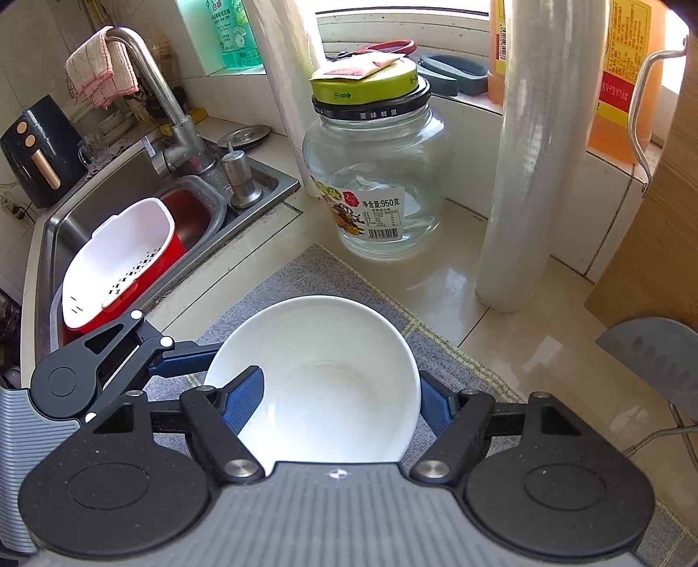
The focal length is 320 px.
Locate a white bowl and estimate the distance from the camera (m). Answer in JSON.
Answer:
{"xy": [323, 376], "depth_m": 0.162}

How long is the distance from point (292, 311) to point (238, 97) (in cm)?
48.1

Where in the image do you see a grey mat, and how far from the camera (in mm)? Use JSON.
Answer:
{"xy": [304, 278], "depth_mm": 274}

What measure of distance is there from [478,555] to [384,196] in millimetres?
203

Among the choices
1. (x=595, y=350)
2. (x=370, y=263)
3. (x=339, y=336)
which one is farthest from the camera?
(x=370, y=263)

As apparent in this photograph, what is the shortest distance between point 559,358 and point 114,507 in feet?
0.82

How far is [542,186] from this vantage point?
5.25 inches

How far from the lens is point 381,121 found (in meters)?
0.18

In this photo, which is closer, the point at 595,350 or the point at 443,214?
the point at 595,350

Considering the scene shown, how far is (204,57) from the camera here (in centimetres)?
44.6

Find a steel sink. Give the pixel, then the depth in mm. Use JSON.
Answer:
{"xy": [78, 227], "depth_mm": 608}

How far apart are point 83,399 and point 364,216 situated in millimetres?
212

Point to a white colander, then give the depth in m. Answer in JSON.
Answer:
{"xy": [118, 261], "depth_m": 0.414}

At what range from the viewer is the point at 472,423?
0.07 metres

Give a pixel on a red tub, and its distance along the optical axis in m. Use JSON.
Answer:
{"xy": [152, 278], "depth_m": 0.321}

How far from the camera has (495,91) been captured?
0.633 feet

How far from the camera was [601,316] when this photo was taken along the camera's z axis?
14.1cm

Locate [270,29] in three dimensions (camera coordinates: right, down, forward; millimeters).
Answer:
(-55, -217, 192)

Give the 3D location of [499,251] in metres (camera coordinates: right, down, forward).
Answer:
(0.103, -0.029, 0.187)

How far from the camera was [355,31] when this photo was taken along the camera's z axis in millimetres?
329

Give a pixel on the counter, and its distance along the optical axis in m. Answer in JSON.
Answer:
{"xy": [514, 348], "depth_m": 0.202}

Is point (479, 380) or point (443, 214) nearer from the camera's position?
point (479, 380)

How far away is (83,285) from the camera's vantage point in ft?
1.22
